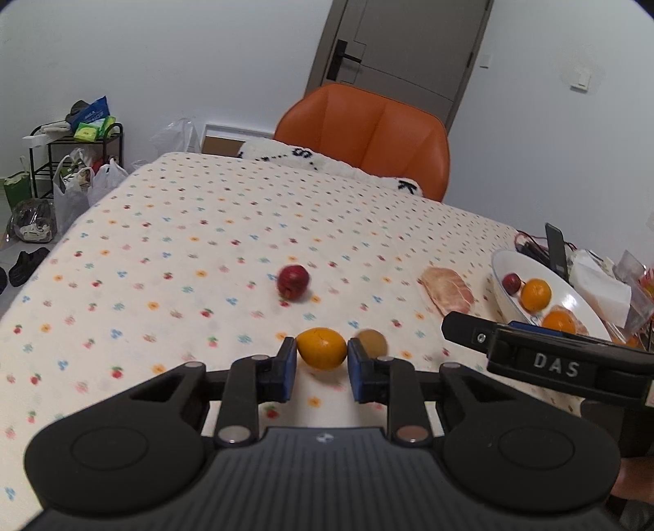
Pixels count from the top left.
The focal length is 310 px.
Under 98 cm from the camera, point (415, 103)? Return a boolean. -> false
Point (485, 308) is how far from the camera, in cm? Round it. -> 28 cm
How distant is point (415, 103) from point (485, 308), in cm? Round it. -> 159 cm
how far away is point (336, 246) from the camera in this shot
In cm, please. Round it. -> 30 cm
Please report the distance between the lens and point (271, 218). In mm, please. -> 310 mm
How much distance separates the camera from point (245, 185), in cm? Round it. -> 36 cm
